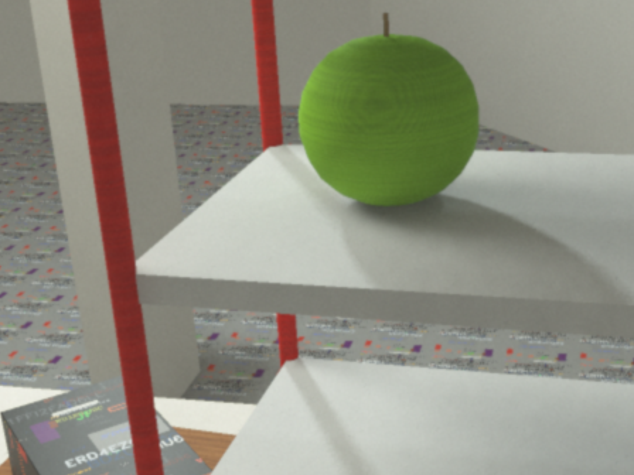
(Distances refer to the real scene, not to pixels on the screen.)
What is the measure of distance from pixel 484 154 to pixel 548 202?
8.4 centimetres

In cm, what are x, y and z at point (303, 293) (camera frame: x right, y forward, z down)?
(-0.5, 39.9, 2.2)

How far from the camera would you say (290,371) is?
619 mm

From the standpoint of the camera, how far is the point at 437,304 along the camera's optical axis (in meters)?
0.38

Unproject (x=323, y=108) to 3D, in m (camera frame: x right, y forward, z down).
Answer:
(0.003, 0.446, -0.056)

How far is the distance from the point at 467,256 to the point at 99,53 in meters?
0.16

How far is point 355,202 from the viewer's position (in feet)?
1.59

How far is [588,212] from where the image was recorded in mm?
454

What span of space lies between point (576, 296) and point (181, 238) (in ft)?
0.57

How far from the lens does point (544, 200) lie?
47.4 centimetres

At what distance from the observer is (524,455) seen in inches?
20.39

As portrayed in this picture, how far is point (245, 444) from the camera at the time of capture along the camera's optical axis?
1.789 feet

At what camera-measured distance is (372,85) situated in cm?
43.5

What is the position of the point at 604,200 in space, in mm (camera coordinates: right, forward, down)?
(133, 469, -17)

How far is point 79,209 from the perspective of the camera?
2.20 metres
